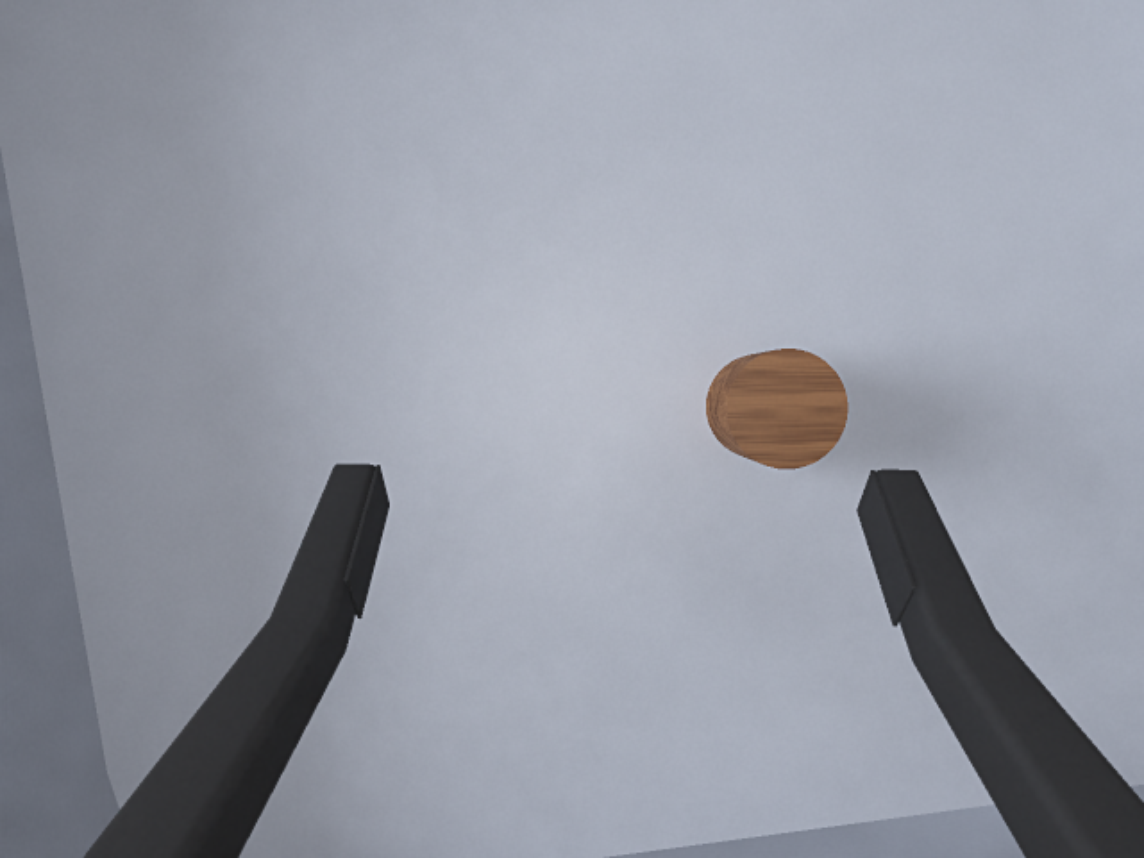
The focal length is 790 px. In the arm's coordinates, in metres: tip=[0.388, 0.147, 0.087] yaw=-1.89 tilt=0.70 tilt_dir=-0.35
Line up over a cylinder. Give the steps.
Cylinder: pixel (778, 408)
Where the gripper would land if lowered vertically: (611, 466)
Gap right in the picture: about 0.029 m
Gap up in the picture: about 0.013 m
Picture right, in the arm's axes = (cos(yaw), sin(yaw)) = (cos(-1.89), sin(-1.89)) = (-0.314, -0.949)
Picture up, in the arm's axes = (-sin(yaw), cos(yaw)) = (0.949, -0.314)
Move = gap right * picture right + gap up * picture up = 0.029 * (-0.314, -0.949) + 0.013 * (0.949, -0.314) = (0.003, -0.032) m
Goal = tip + move = (0.388, 0.147) + (0.003, -0.032) = (0.391, 0.115) m
Distance to move = sqrt(0.003^2 + (-0.032)^2) = 0.032 m
Lined up before moving (within 0.02 m)? 0.032 >= 0.02, so no
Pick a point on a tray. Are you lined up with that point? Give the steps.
Tray: pixel (551, 404)
Where the gripper would land if lowered vertically: (611, 466)
Gap right in the picture: about -0.014 m
Gap up in the picture: about 0.013 m
Picture right, in the arm's axes = (cos(yaw), sin(yaw)) = (cos(-1.89), sin(-1.89)) = (-0.314, -0.949)
Picture up, in the arm's axes = (-sin(yaw), cos(yaw)) = (0.949, -0.314)
Move = gap right * picture right + gap up * picture up = -0.014 * (-0.314, -0.949) + 0.013 * (0.949, -0.314) = (0.017, 0.009) m
Goal = tip + move = (0.388, 0.147) + (0.017, 0.009) = (0.405, 0.156) m
Distance to move = sqrt(0.017^2 + 0.009^2) = 0.019 m
Lined up (within 0.02 m)? 0.019 < 0.02, so yes
